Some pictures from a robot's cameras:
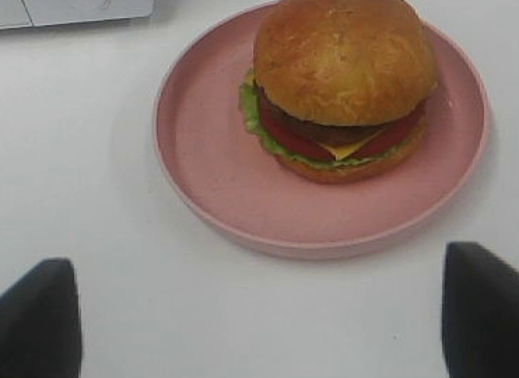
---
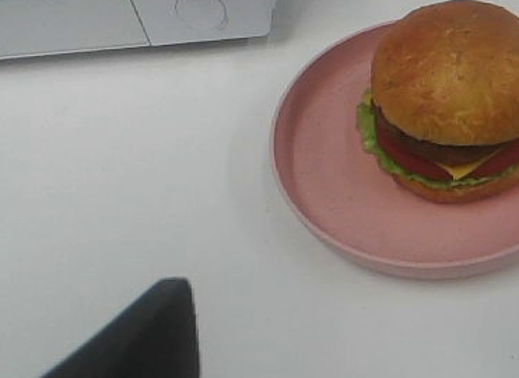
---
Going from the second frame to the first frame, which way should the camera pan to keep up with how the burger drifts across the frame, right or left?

left

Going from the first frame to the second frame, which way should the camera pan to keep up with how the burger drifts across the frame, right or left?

right

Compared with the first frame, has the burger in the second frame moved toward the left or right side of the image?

right

